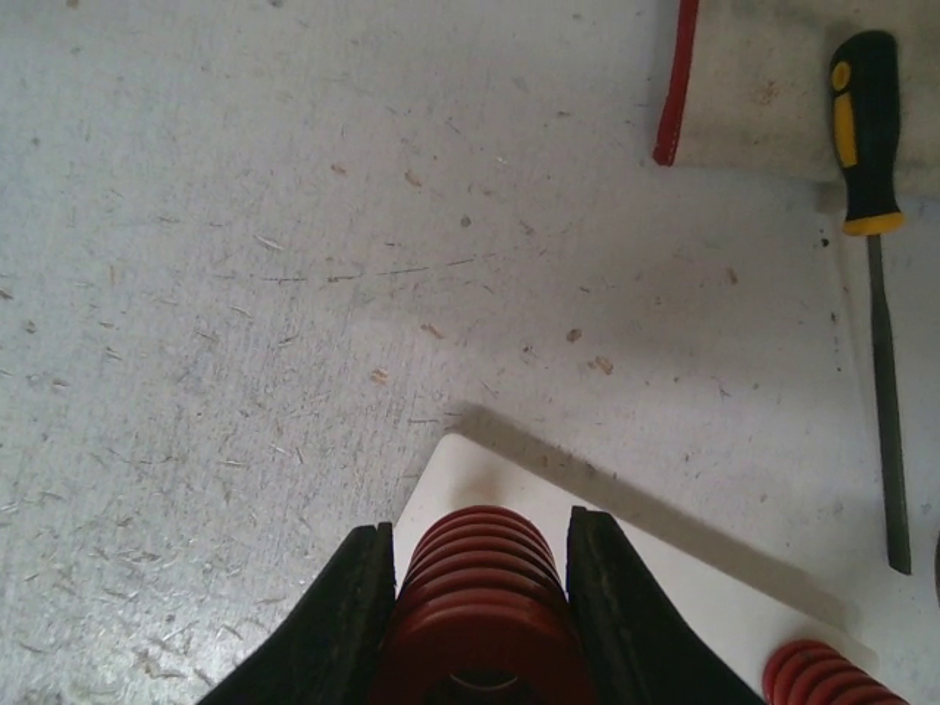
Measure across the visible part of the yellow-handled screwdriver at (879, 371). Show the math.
True size ≈ 17.6 cm
Edge pixels: (862, 33), (890, 564)
Apparent size = √((890 - 862)² + (564 - 33)²) = 532 px
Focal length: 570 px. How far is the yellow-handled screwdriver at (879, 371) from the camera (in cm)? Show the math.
Depth = focal length × true size / apparent size = 570 × 17.6 / 532 = 18.9 cm
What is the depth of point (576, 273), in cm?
19.9
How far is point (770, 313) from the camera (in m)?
0.200
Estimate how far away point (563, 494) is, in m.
0.187
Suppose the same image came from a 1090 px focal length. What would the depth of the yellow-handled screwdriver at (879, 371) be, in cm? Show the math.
Depth = focal length × true size / apparent size = 1090 × 17.6 / 532 = 36.1 cm
